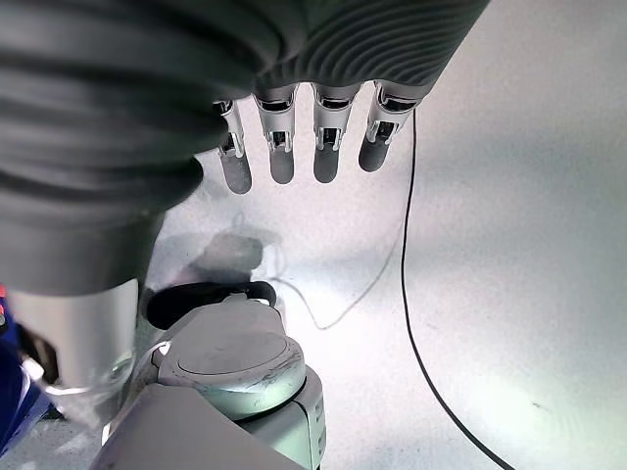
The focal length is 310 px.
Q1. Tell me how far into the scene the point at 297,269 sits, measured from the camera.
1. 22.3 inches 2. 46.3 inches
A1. 1

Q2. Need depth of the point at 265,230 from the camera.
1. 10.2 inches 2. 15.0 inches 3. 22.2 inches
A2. 3

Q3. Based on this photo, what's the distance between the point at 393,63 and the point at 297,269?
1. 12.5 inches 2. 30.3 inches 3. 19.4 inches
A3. 3

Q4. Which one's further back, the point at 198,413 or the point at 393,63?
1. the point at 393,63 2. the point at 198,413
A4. 2

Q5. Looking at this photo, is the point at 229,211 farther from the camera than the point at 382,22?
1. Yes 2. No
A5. 1

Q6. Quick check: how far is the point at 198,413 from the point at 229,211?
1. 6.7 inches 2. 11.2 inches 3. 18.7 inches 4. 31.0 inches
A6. 3

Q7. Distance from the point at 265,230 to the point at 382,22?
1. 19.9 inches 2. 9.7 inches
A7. 1

